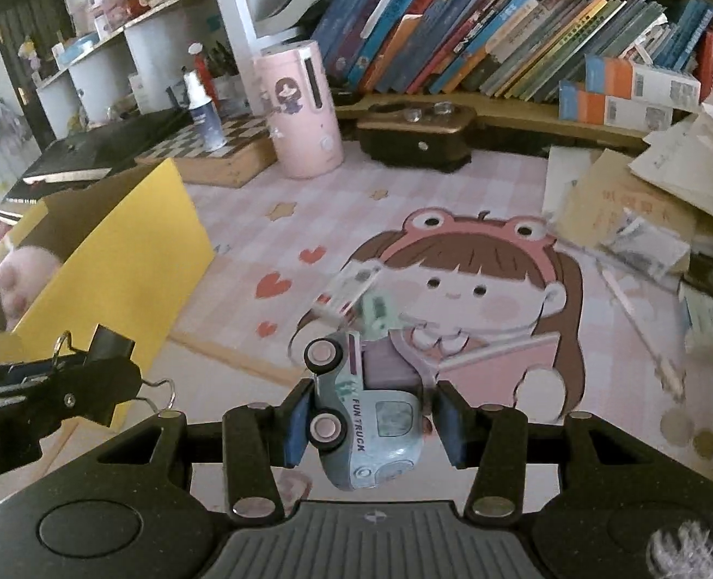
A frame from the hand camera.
> Which is at a greater distance from the camera, the yellow box at pixel (132, 251) or the point at (537, 23)?
The point at (537, 23)
> Who's closer to the camera, the pale blue toy truck at pixel (366, 420) or the point at (223, 207)?
The pale blue toy truck at pixel (366, 420)
> I'd like the distance from the camera to the point at (251, 383). Report lengths in cm.
28.1 cm
> how far between the yellow box at pixel (132, 251) and the pale blue toy truck at pixel (366, 420)
Report lengths in cm.
26.4 cm
> Give the depth of the point at (628, 291) relative to the camera. Report lengths in cm.
26.5 cm
> What's the distance to the point at (200, 280) from the camera position in cm?
38.6 cm
